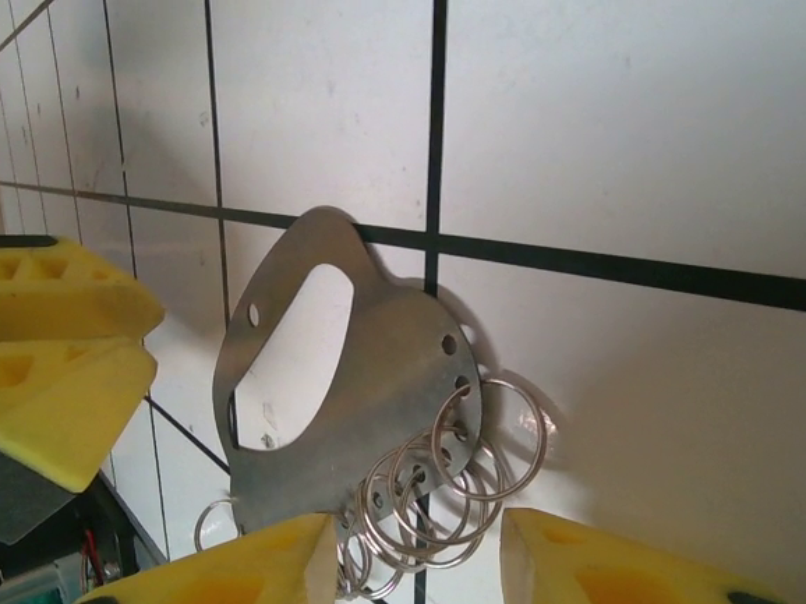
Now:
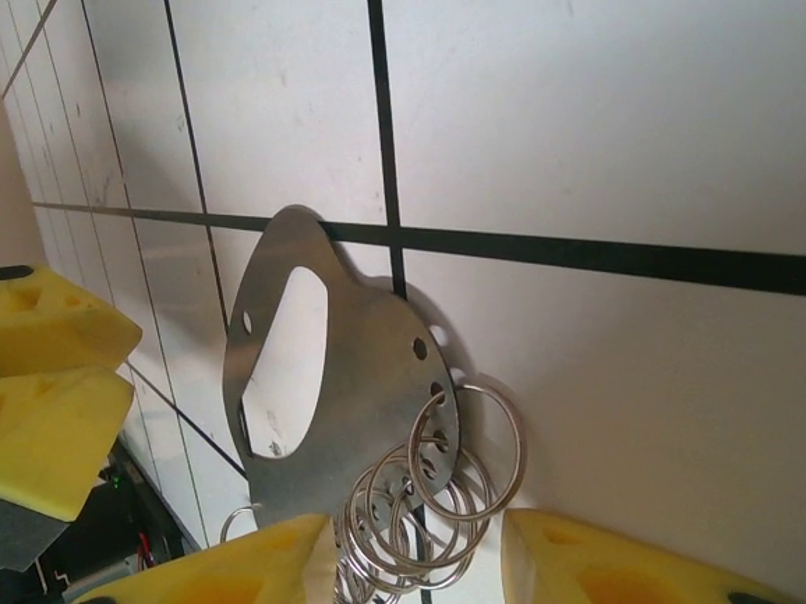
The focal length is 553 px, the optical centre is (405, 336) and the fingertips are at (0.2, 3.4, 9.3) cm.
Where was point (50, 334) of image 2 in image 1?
[73, 304]
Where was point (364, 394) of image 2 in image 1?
[382, 386]
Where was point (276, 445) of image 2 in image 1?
[269, 437]
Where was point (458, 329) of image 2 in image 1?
[487, 329]
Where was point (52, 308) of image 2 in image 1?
[78, 280]
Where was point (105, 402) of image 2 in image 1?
[131, 375]
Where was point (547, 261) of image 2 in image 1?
[585, 273]
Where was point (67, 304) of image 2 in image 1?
[95, 277]
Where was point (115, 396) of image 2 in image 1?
[142, 370]
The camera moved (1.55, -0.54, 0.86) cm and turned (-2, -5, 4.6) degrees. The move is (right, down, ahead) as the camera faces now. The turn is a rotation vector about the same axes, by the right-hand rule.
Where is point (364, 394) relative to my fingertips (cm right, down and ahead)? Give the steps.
Same point in image 1: (382, 386)
Lens distortion: small
Without the rotation = (382, 386) rotated by (2, 5, -4.6) degrees = (434, 366)
Disparity in x = 434 - 364 = 70 px
Pixels from centre = 434 - 405 = 29 px
Depth = (focal length · move right - pixels from centre · move ahead) / disparity = (553 · 1.55 - 29 · 0.86) / 70 = (857.15 - 24.94) / 70 = 832.21 / 70 = 11.9 cm
Right of the camera = (x - centre x) · depth / focal length = (364 - 405) · 11.9 / 553 = -0.9 cm
Down from the camera = (y - centre y) · depth / focal length = (394 - 336) · 11.9 / 553 = 1.2 cm
Offset = (right, down, depth) - fingertips = (-0.9, 1.2, 11.9) - (0.2, 3.4, 9.3) = (-1.1, -2.2, 2.6) cm
Between the fingers? no
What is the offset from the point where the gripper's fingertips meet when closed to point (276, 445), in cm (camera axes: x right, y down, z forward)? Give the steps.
Same point in image 1: (269, 437)
Lens distortion: small
Without the rotation = (269, 437) rotated by (2, 5, -4.6) degrees = (327, 424)
Disparity in x = 327 - 276 = 51 px
Pixels from centre = 327 - 405 = -78 px
Depth = (focal length · move right - pixels from centre · move ahead) / disparity = (553 · 1.55 - (-78) · 0.86) / 51 = (857.15 - (-67.08)) / 51 = 924.23 / 51 = 18.1 cm
Right of the camera = (x - centre x) · depth / focal length = (276 - 405) · 18.1 / 553 = -4.2 cm
Down from the camera = (y - centre y) · depth / focal length = (445 - 336) · 18.1 / 553 = 3.6 cm
Offset = (right, down, depth) - fingertips = (-4.2, 3.6, 18.1) - (0.2, 3.4, 9.3) = (-4.4, 0.2, 8.8) cm
Between the fingers? no
